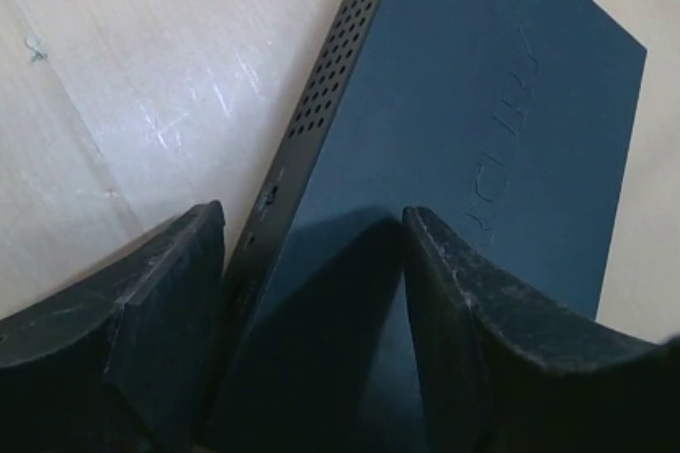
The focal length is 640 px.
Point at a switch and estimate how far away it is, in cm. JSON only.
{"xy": [481, 157], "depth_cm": 16.3}
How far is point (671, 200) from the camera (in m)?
0.251
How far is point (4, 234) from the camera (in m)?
0.130
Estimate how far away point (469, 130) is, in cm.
16.2
